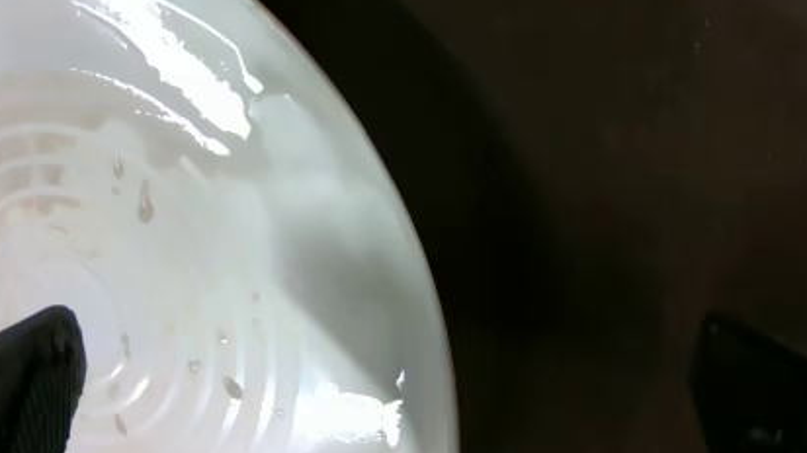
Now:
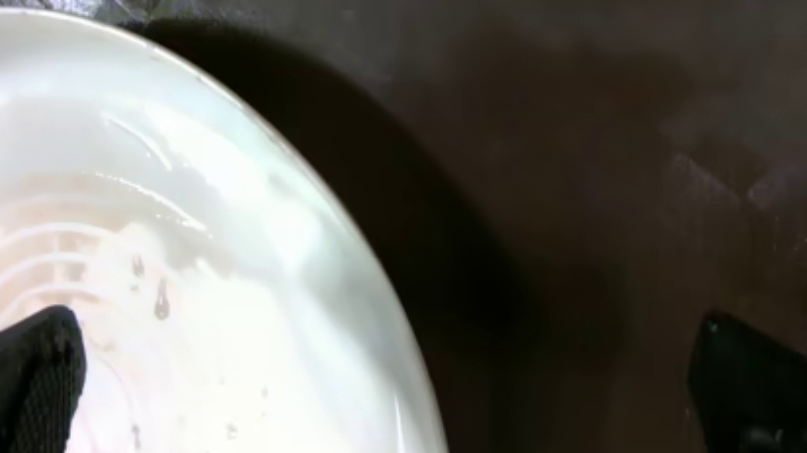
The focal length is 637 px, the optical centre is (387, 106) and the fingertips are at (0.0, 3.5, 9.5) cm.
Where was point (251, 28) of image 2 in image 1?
out of view
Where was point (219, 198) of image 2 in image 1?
[203, 91]
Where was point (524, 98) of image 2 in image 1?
out of view
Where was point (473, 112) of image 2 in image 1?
out of view
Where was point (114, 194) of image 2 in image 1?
[90, 90]
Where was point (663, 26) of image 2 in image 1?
out of view
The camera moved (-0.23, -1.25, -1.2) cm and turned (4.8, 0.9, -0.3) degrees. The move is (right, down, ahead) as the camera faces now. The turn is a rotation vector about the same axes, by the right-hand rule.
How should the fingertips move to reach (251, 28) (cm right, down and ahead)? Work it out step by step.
In image 1: out of view, so can't triangulate
Depth by eye ≈ 13.3 cm
Right of the camera = (x - centre x) · depth / focal length = (251 - 387) · 13.3 / 637 = -2.8 cm
Down from the camera = (y - centre y) · depth / focal length = (28 - 106) · 13.3 / 637 = -1.6 cm
From the fingertips = (right, down, depth) - fingertips = (-2.8, -1.6, 13.3) - (0.0, 3.5, 9.5) = (-2.8, -5.1, 3.8) cm
Between the fingers? no
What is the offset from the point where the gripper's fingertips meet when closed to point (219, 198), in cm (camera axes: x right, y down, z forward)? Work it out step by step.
In image 1: (203, 91)
Lens distortion: small
With the camera's turn undone = (203, 91) rotated by (-4.8, -0.9, 0.3) degrees = (192, 143)
Shift in y = 143 - 198 = -55 px
Pixels from centre = 143 - 106 = 37 px
Depth = (focal length · move down - pixels from centre · move ahead) / shift = (637 · (-1.25) - 37 · (-1.2)) / (-55) = (-796.25 - (-44.4)) / (-55) = -751.85 / (-55) = 13.7 cm
Right of the camera = (x - centre x) · depth / focal length = (219 - 387) · 13.7 / 637 = -3.6 cm
Down from the camera = (y - centre y) · depth / focal length = (198 - 106) · 13.7 / 637 = 2.0 cm
From the fingertips = (right, down, depth) - fingertips = (-3.6, 2.0, 13.7) - (0.0, 3.5, 9.5) = (-3.6, -1.5, 4.2) cm
Between the fingers? no
